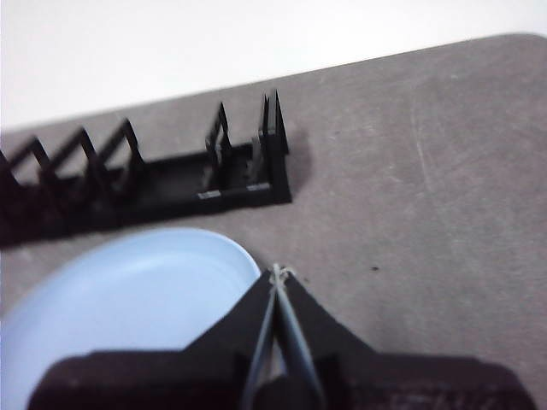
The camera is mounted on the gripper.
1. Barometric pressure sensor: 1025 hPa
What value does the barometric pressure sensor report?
It reports 1025 hPa.
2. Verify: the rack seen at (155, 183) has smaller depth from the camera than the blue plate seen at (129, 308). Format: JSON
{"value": false}
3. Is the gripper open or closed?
The gripper looks closed, with its fingertips together.
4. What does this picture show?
A robot gripper is positioned over a grey-brown surface beside a pale blue plate, with a black slotted rack behind it.
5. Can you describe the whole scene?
A pale blue round plate sits on a grey-brown surface at the left, with a black rack with upright dividers behind it. The dark fingers of a gripper reach in from the bottom of the view. Beyond the edge of the surface, the background is plain and pale.
